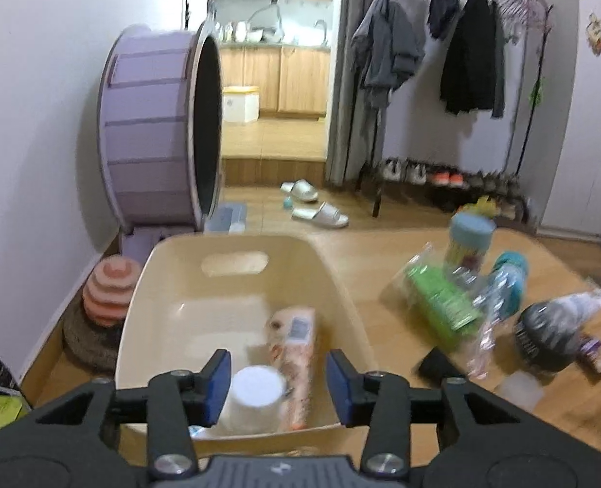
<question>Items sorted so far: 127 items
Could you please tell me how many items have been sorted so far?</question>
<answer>127 items</answer>
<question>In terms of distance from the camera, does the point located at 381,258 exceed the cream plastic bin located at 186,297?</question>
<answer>Yes.</answer>
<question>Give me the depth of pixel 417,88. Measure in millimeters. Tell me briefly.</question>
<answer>It's 1899 mm away.</answer>
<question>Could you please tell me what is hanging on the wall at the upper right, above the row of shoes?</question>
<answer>A dark jacket or top</answer>
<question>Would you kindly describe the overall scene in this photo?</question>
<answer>A robot gripper with two black fingers is positioned over a cream-coloured plastic bin holding a white cylindrical object and a tube-shaped package. To the right, assorted packages and containers sit on a wooden surface. Behind them are a large purple wheel, a pair of slippers, a shoe rack and hanging clothes.</answer>
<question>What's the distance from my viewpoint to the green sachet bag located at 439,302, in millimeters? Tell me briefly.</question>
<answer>311 mm, roughly.</answer>
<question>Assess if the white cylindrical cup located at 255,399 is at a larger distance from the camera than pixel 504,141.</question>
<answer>No.</answer>
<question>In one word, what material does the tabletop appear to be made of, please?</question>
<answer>Wood</answer>
